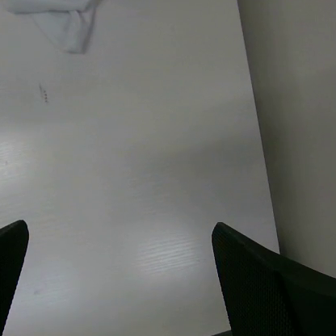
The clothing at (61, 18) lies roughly 10.7 in from the fingertips.
